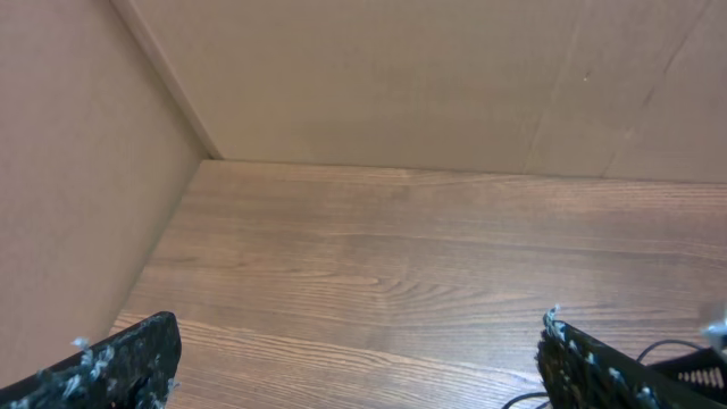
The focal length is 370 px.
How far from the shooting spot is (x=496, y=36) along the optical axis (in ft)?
1.76

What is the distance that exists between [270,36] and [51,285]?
533mm

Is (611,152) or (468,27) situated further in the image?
(611,152)

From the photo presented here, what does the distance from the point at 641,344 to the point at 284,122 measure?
719 mm

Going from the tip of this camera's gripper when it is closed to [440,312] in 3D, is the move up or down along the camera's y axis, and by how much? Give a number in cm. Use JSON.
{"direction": "down", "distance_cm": 14.3}

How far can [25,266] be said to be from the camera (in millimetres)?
543

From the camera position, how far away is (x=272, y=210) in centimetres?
77.8

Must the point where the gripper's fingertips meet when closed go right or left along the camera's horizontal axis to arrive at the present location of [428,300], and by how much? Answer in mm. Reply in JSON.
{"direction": "right", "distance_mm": 108}

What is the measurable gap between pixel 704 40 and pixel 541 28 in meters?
0.21

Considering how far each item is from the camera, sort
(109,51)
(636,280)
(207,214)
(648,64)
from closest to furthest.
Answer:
(648,64), (636,280), (109,51), (207,214)

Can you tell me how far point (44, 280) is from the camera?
0.57 m

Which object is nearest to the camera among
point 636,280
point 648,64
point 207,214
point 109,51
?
point 648,64

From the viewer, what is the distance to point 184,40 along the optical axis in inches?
25.36

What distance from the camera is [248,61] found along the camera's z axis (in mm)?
655

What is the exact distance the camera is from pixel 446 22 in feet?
1.75

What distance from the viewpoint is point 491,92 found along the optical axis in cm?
61.0

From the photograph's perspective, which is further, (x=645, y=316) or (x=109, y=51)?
(x=109, y=51)

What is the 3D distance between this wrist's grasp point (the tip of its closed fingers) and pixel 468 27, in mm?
547

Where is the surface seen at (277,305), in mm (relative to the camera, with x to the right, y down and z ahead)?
(-154, 176, 653)

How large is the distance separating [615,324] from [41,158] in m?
0.91

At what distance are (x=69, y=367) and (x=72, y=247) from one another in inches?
27.57

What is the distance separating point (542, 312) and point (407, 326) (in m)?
0.22

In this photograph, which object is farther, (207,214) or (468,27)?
(207,214)

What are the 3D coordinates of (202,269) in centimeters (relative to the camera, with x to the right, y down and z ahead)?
(-31.6, 12.5, 71.7)

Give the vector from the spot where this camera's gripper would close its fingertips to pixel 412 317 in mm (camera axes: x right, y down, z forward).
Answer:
(80, 151, 513)

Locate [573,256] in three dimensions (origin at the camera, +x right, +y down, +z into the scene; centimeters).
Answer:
(35.8, 8.7, 63.1)

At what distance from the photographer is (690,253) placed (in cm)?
60.5
